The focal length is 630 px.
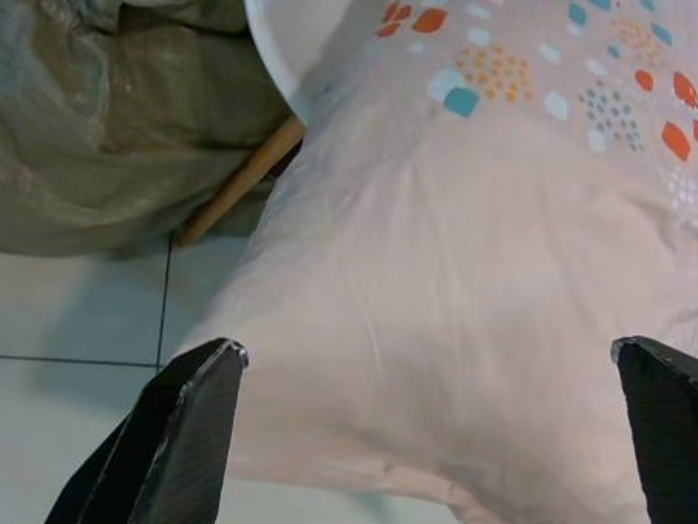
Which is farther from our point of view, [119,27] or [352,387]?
[119,27]

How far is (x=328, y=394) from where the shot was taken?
0.404 m

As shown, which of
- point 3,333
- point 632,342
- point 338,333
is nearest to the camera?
point 632,342

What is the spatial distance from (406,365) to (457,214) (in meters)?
0.100

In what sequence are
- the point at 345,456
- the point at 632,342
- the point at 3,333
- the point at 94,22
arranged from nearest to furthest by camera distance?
1. the point at 632,342
2. the point at 345,456
3. the point at 94,22
4. the point at 3,333

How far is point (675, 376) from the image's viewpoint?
90 millimetres

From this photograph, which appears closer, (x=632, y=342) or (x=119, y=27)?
(x=632, y=342)

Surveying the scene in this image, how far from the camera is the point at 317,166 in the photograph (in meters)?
0.426

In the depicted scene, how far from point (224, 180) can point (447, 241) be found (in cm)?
51.8

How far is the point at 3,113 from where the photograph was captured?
2.155 ft

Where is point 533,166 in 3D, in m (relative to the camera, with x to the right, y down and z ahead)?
(0.123, -0.064, 0.421)

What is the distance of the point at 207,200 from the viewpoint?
90.5 centimetres

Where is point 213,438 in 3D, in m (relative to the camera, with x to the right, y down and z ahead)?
(-0.021, 0.027, 0.097)

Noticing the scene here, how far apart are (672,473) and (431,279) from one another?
0.994 feet

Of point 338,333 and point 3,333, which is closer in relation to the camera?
point 338,333

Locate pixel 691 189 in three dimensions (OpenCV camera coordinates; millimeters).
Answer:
(259, -55, 470)

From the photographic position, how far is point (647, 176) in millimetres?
454

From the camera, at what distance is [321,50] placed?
2.034 feet

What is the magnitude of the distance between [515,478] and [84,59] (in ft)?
1.851

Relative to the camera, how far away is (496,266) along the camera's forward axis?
39.6 centimetres

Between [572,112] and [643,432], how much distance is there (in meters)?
0.398

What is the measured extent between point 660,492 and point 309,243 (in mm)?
319

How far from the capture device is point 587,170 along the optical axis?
0.434 metres
